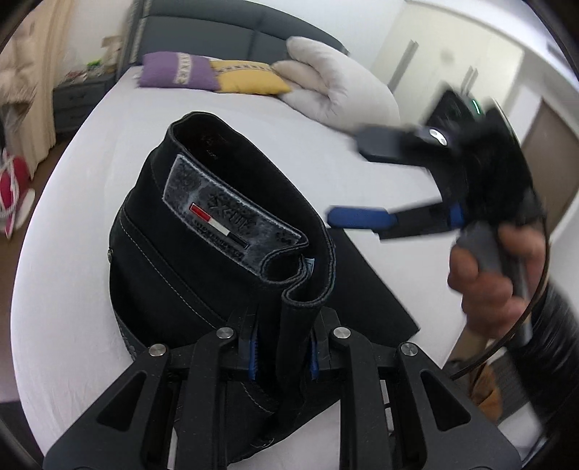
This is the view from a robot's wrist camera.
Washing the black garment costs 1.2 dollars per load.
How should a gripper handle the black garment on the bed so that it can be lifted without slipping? Pinch a thick fold of the fabric firmly and lift it slowly.
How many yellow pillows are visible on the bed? There is one yellow pillow on the bed.
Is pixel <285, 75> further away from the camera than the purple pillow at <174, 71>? Yes
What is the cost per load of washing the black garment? It costs 1.2 dollars per load.
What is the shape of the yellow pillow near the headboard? The yellow pillow is roughly rectangular.
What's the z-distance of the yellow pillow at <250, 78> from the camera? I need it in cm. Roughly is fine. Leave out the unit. 104
